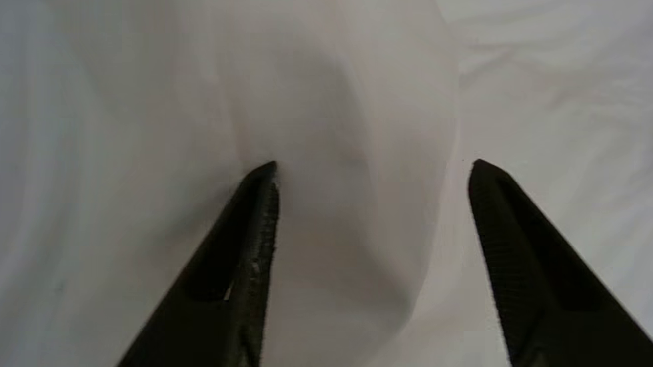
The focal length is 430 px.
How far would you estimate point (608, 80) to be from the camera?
0.437 m

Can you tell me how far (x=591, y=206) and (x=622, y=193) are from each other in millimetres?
47

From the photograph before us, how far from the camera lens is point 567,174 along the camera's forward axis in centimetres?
36.4

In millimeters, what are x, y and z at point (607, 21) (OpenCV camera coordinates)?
(316, -182, 478)

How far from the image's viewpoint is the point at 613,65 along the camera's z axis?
0.452 meters

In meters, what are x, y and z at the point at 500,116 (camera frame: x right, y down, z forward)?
(0.146, -0.056, 0.358)

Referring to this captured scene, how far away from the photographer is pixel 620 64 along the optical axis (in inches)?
18.01

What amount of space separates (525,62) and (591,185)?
0.413 feet

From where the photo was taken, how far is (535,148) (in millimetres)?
360

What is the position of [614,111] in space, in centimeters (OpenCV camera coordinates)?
(28.7, -7.2, 42.2)

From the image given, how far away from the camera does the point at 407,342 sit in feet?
0.879

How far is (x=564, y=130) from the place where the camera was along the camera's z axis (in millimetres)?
382

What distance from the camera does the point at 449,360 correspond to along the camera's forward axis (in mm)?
272

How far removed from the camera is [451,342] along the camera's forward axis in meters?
0.277
